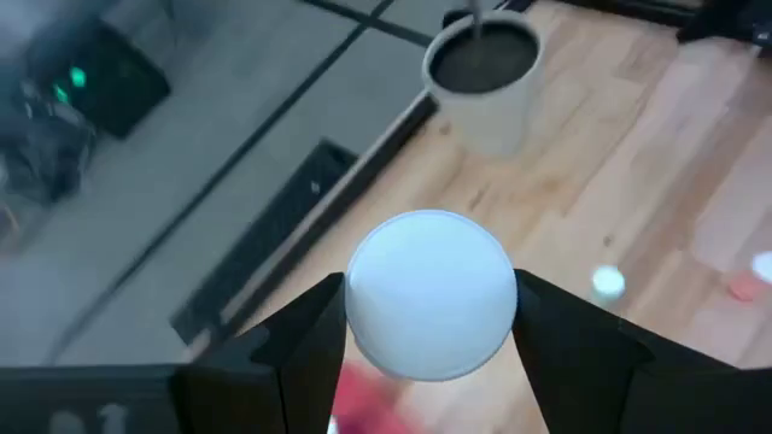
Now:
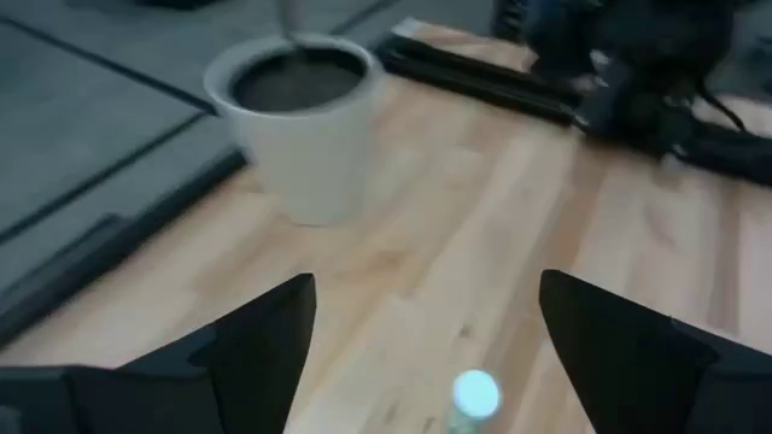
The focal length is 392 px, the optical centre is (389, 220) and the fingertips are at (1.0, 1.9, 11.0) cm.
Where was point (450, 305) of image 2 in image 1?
[598, 221]
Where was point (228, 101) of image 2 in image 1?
[429, 80]
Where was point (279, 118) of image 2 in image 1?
[471, 98]
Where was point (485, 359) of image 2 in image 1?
[623, 259]
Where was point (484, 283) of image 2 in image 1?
[628, 203]
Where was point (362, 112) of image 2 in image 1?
[532, 81]
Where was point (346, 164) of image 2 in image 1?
[518, 117]
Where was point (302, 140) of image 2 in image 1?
[487, 109]
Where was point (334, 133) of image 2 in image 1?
[511, 101]
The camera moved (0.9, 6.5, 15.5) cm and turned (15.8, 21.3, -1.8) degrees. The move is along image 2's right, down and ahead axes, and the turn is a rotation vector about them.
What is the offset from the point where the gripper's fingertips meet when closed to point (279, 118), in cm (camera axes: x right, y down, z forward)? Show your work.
In image 1: (471, 98)
Lens distortion: small
With the camera's turn undone = (471, 98) rotated by (-15.8, -21.3, 1.8) degrees = (324, 212)
Parallax in y = 212 − 118 = 94 px
Pixels from centre = 212 − 220 = -8 px
Depth = (focal length × move down − pixels from centre × move ahead) / parallax = (392 × 6.5 − (-8) × 15.5) / 94 = (2548 − (-124)) / 94 = 2672 / 94 = 28.4 cm
Right of the camera = (x − centre x) × depth / focal length = (279 − 389) × 28.4 / 392 = -8.0 cm
Down from the camera = (y − centre y) × depth / focal length = (118 − 220) × 28.4 / 392 = -7.4 cm
Offset = (right, down, depth) − fingertips = (-8.0, -7.4, 28.4) − (1.0, 1.9, 11.0) = (-9.0, -9.3, 17.4) cm
Is that point where the fingertips would close? no
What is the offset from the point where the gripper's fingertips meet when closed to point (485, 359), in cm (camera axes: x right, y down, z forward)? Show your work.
In image 1: (623, 259)
Lens distortion: small
With the camera's turn undone = (623, 259) rotated by (-15.8, -21.3, 1.8) degrees = (460, 367)
Parallax in x = 460 − 485 = -25 px
Pixels from centre = 460 − 389 = 71 px
Depth = (focal length × move right − pixels from centre × move ahead) / parallax = (392 × 0.9 − 71 × 15.5) / (-25) = (352.8 − 1100.5) / (-25) = -747.7 / (-25) = 29.9 cm
Right of the camera = (x − centre x) × depth / focal length = (485 − 389) × 29.9 / 392 = 7.3 cm
Down from the camera = (y − centre y) × depth / focal length = (359 − 220) × 29.9 / 392 = 10.6 cm
Offset = (right, down, depth) − fingertips = (7.3, 10.6, 29.9) − (1.0, 1.9, 11.0) = (6.3, 8.7, 18.9) cm
Is that point where the fingertips would close? no
